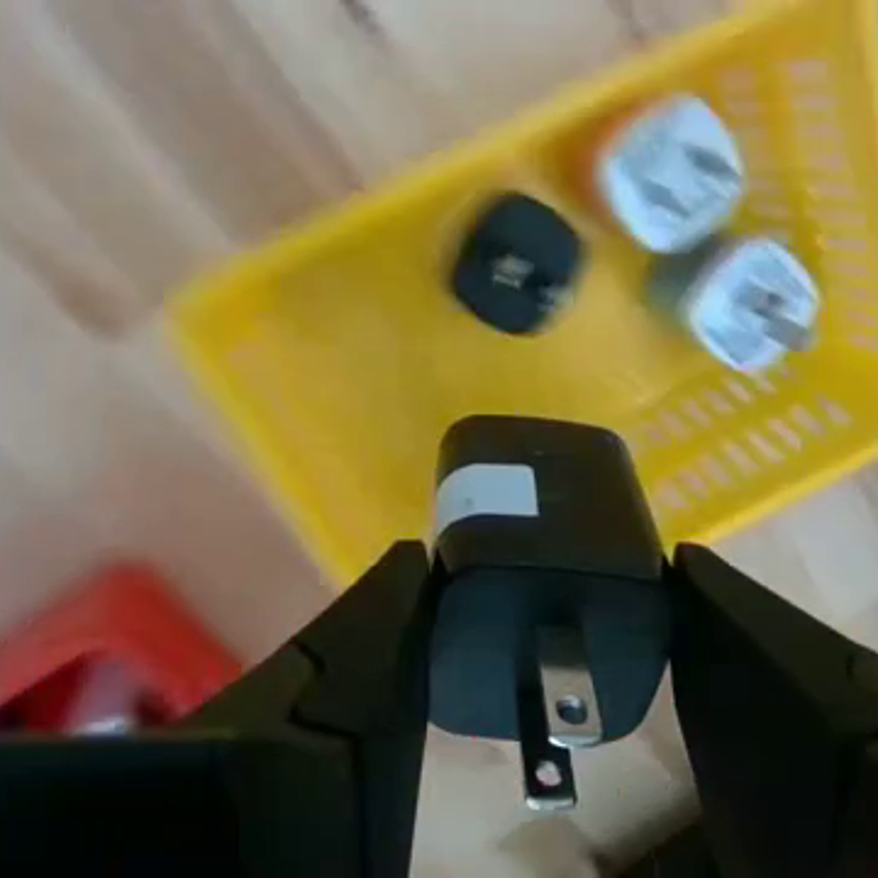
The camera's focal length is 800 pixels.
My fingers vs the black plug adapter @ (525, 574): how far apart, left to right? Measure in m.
0.005 metres left.

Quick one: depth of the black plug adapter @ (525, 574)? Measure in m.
0.091 metres.

